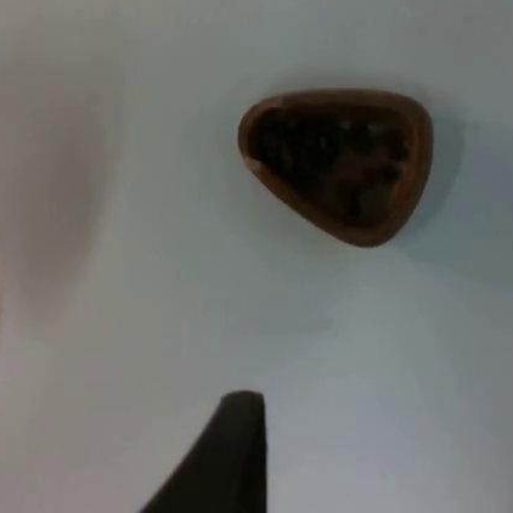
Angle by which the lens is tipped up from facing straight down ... 10 deg
